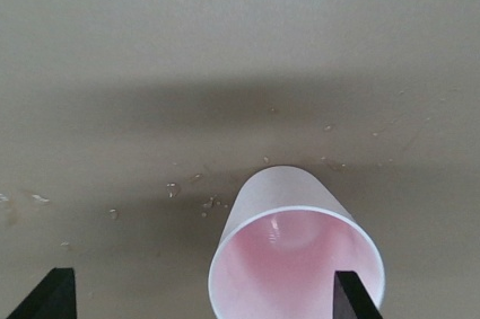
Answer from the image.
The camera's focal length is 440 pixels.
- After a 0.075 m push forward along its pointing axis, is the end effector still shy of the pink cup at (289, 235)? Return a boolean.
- true
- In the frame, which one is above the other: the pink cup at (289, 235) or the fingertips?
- The pink cup at (289, 235) appears above the fingertips in the frame.
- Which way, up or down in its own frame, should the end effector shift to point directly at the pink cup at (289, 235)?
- For pointing at the pink cup at (289, 235), the required vertical shift in gripper coordinates is down.
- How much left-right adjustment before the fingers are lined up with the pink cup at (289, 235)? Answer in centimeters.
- Seen from the wrist camera, the pink cup at (289, 235) is offset from the fingertips by 4.5 cm to the right.
